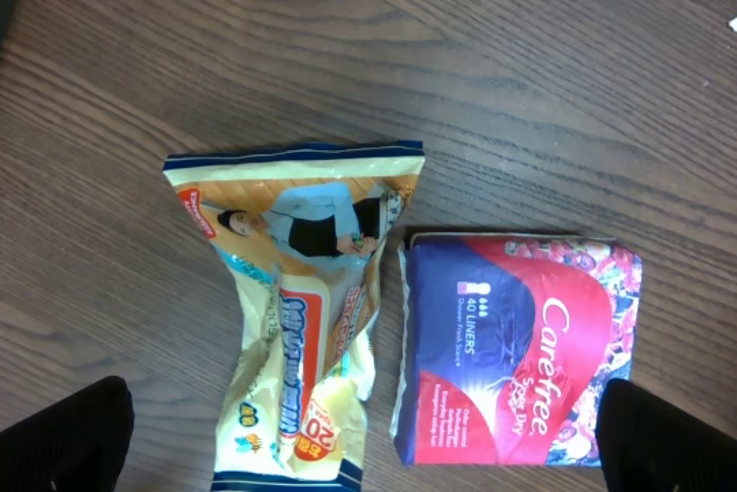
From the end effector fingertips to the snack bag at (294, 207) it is 138 millimetres.
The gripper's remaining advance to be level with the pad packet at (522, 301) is 121 millimetres.
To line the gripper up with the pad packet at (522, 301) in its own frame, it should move 85 millimetres to the right and 53 millimetres down.
